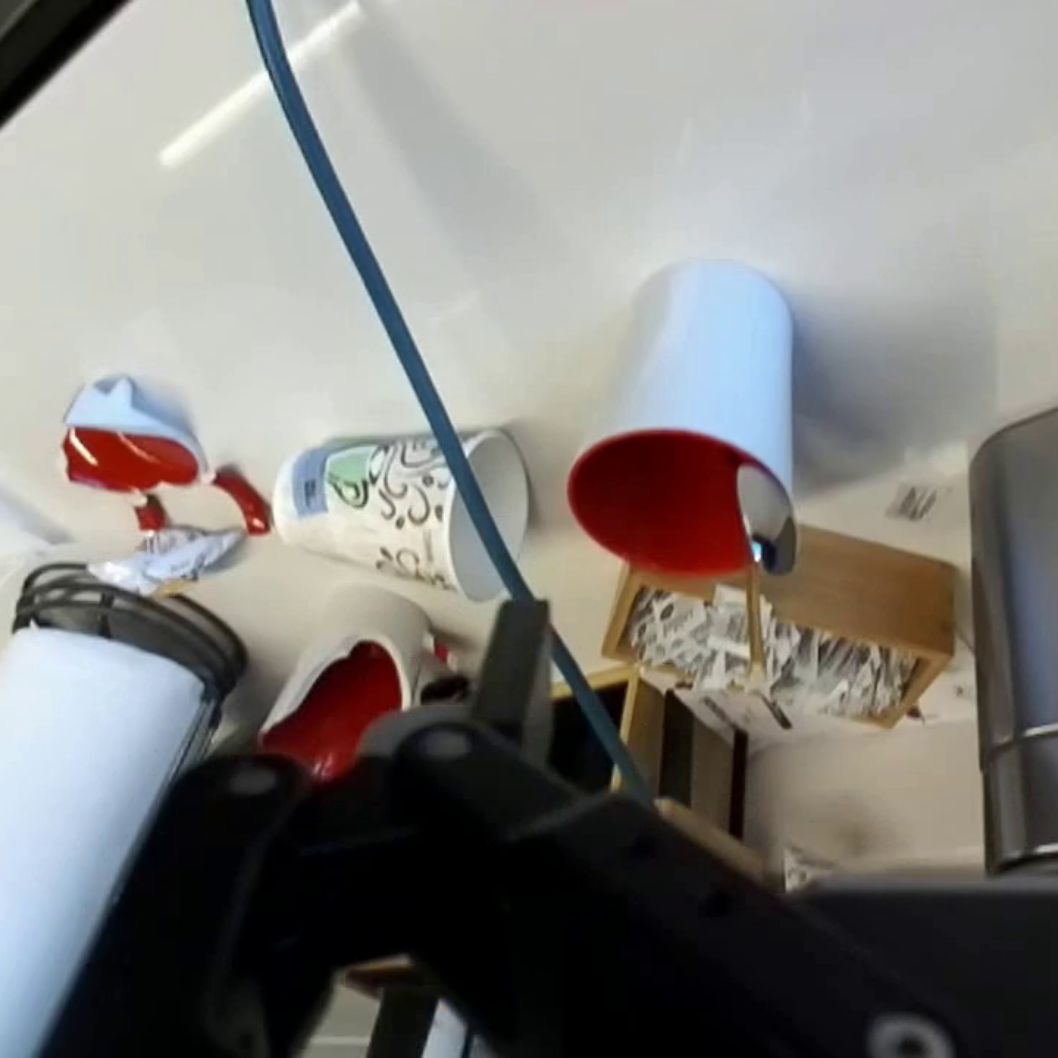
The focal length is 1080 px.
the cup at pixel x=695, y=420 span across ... 7.5 cm
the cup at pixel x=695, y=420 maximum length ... 13.4 cm
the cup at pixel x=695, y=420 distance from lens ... 39.0 cm
